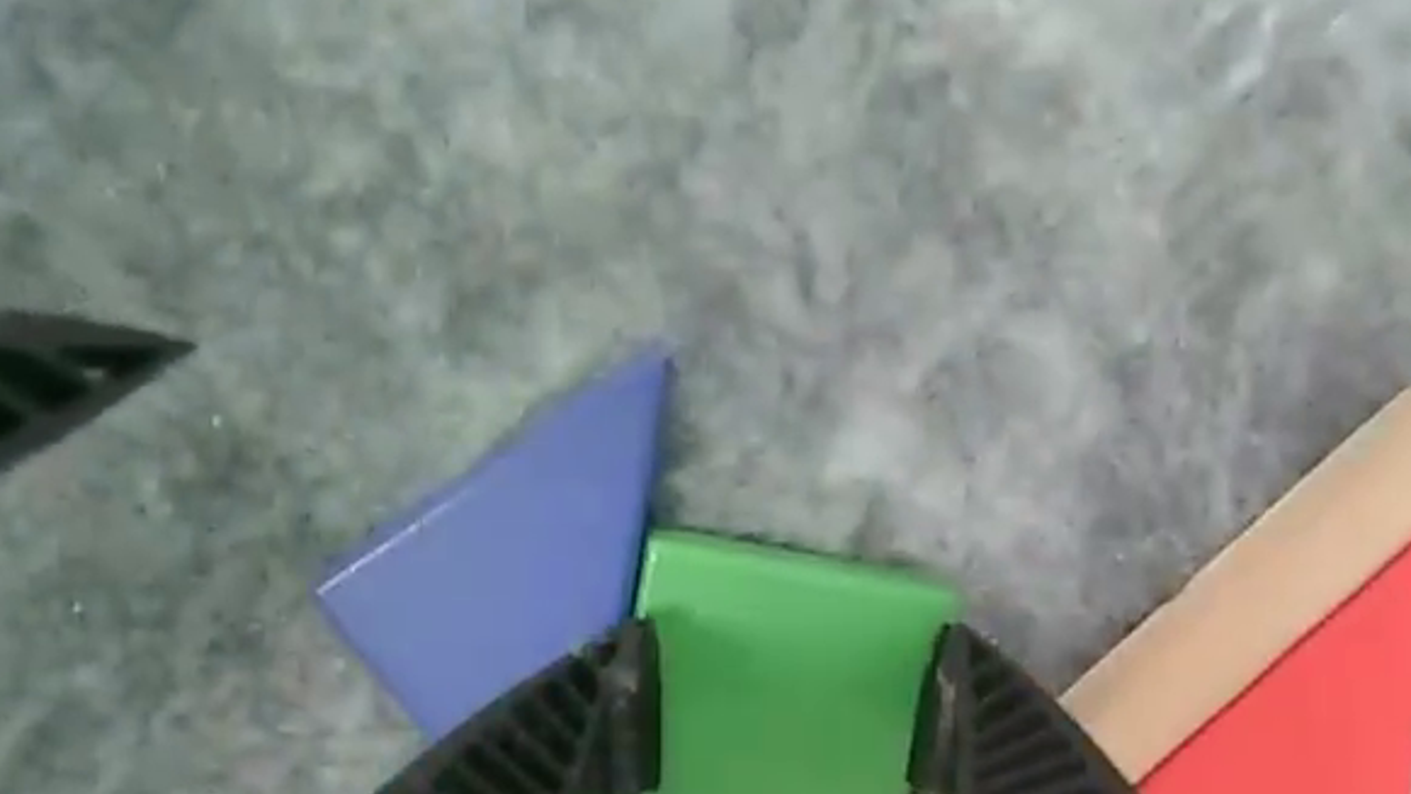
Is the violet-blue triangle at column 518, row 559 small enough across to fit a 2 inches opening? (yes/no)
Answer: Yes
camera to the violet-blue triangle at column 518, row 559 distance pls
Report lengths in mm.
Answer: Close to 122 millimeters.
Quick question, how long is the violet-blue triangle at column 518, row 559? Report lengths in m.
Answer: Maybe 0.040 meters.
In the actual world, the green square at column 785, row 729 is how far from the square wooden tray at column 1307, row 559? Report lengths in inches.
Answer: Around 2.4 inches, point to point.
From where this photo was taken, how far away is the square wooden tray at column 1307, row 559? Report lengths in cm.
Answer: About 12.4 centimeters.
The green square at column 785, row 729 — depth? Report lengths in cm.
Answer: Roughly 12.5 centimeters.
